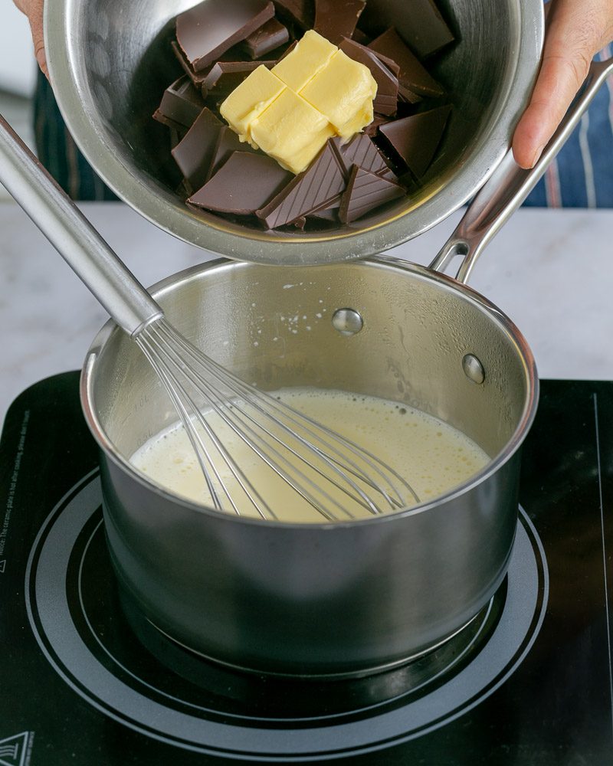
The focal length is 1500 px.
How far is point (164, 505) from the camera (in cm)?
49.7
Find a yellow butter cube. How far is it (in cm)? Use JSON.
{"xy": [342, 94], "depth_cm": 56.9}
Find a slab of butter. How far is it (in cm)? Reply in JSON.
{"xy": [303, 102], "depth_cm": 57.1}
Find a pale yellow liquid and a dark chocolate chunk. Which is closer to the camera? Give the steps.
Pale yellow liquid: pixel (352, 422), depth ≈ 65.9 cm
Dark chocolate chunk: pixel (242, 184), depth ≈ 58.1 cm
Comparison: 58.1 < 65.9
Answer: dark chocolate chunk
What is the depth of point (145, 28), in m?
0.610
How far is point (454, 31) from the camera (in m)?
0.603
